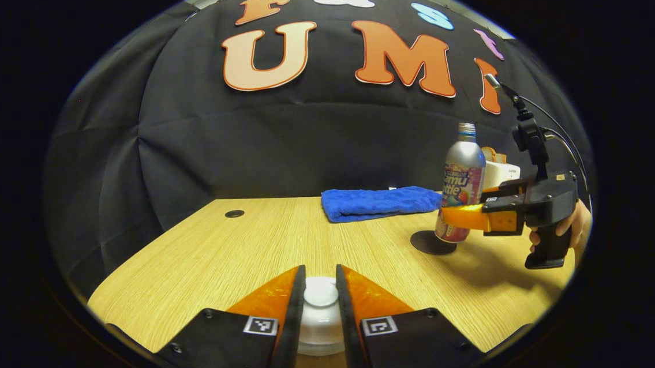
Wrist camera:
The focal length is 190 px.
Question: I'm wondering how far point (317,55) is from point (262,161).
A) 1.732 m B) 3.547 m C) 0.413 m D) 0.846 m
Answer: C

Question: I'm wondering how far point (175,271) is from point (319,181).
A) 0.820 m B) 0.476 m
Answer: B

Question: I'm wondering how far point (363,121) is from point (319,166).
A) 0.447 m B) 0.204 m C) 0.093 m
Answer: B

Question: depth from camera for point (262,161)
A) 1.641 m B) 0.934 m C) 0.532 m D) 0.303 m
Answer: C

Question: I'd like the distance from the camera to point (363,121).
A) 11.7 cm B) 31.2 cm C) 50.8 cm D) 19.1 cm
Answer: C

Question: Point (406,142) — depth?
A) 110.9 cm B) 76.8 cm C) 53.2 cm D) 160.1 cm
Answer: C

